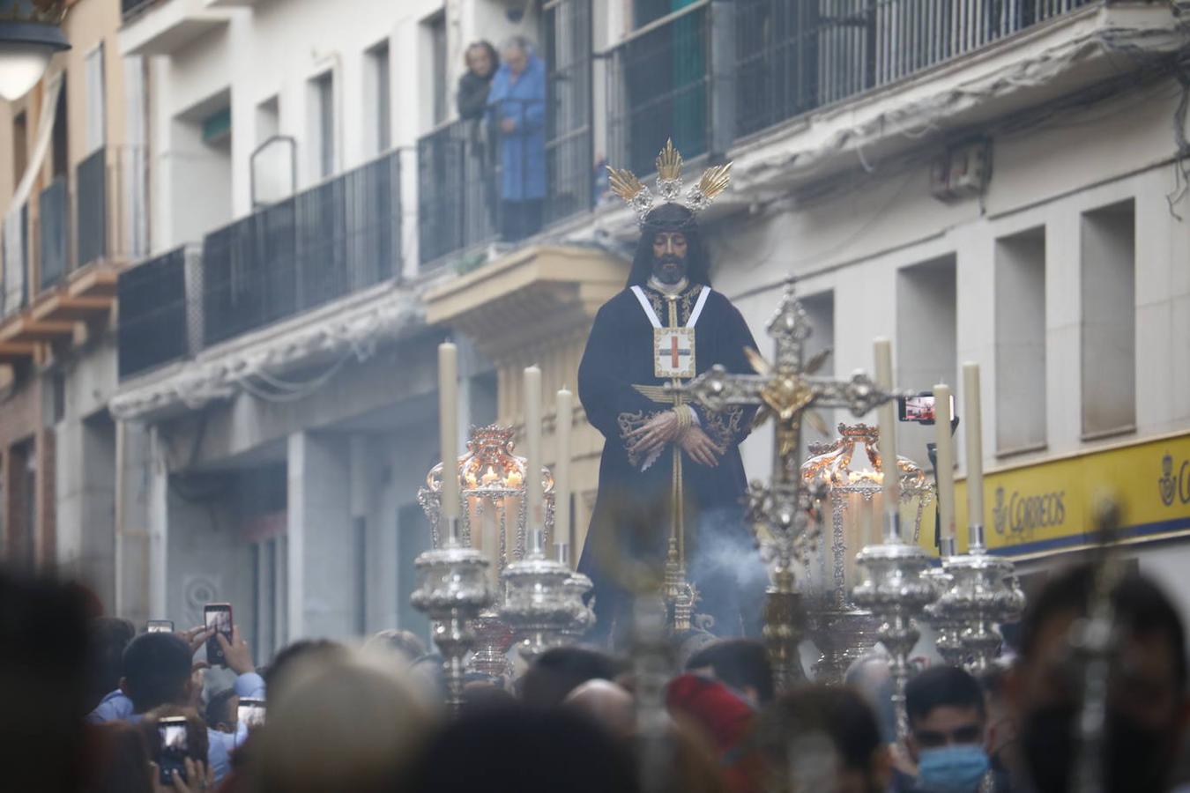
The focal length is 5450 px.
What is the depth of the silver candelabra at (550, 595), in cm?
1381.9
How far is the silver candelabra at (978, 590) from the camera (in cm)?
1367.8
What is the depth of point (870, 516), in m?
15.85
